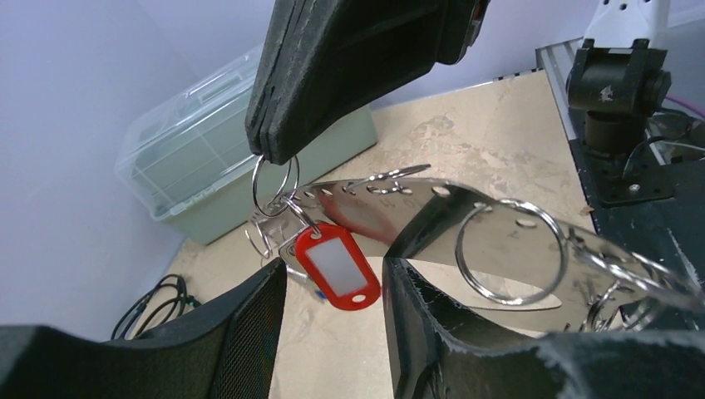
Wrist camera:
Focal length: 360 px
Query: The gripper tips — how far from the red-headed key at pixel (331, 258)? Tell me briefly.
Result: 0.6 in away.
